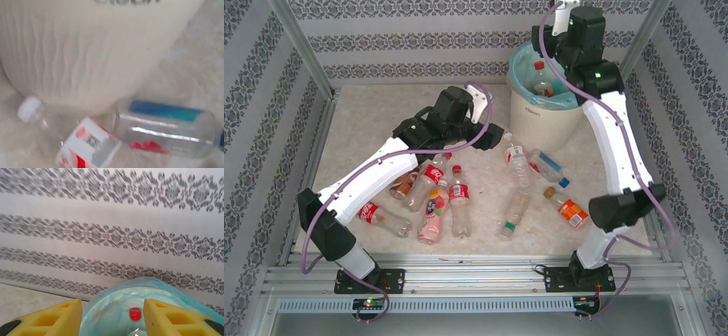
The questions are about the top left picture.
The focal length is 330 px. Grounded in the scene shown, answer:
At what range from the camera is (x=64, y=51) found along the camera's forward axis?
300 mm

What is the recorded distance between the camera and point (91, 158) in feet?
1.136

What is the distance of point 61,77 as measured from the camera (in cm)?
34.3

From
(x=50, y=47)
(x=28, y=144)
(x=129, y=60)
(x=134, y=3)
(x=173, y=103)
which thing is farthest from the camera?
(x=173, y=103)

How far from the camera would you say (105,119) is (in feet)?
1.423

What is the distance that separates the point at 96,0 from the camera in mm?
237

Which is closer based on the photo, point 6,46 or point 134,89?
point 6,46

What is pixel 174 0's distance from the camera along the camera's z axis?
257 millimetres

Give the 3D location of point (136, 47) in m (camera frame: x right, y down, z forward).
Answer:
(0.021, -0.033, 0.303)

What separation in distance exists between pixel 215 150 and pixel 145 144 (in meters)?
0.108

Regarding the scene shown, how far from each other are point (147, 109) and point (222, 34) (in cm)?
23.8

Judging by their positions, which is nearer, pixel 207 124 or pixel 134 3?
pixel 134 3

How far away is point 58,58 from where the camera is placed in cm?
31.0

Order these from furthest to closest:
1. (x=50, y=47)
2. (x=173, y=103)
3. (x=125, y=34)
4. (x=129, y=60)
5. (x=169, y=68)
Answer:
(x=169, y=68)
(x=173, y=103)
(x=129, y=60)
(x=50, y=47)
(x=125, y=34)

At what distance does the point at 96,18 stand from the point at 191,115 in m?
0.208

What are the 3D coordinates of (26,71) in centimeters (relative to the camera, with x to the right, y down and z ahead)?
(-9.7, -1.4, 36.4)

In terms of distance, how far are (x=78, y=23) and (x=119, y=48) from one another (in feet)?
0.169

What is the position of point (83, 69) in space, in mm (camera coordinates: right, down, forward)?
(-29, -15, 322)

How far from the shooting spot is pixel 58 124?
42.3 centimetres

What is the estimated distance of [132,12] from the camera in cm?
25.3

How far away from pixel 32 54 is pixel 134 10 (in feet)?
0.405

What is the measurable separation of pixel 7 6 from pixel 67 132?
19.3cm
